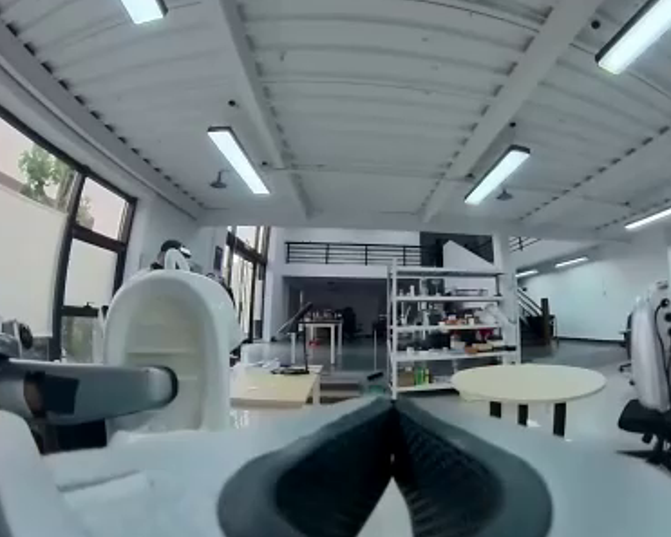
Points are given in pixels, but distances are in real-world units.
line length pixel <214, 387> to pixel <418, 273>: 3.95 metres
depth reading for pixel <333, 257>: 6.12 metres
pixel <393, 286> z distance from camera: 3.71 metres
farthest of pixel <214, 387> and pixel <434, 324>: pixel <434, 324>
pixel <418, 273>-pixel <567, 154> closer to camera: pixel <567, 154>
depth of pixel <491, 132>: 1.93 metres
